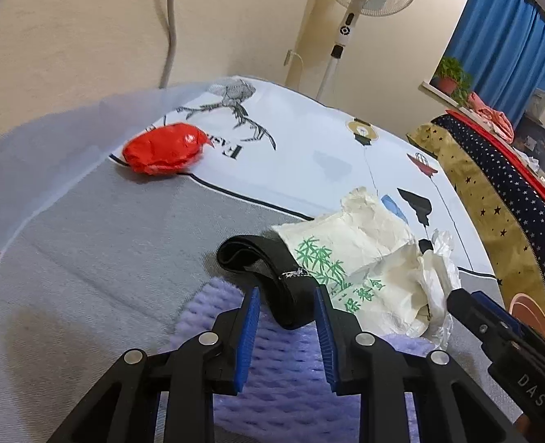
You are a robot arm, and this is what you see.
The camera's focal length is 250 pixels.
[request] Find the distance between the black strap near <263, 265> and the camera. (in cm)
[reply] 14.3 cm
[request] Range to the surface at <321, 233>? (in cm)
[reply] 16.3 cm
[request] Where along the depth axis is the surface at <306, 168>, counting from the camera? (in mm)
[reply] 277 mm
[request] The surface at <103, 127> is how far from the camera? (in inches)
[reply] 7.3 in
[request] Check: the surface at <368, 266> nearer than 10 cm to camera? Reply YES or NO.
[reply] NO
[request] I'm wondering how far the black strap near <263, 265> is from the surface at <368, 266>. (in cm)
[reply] 6.6 cm
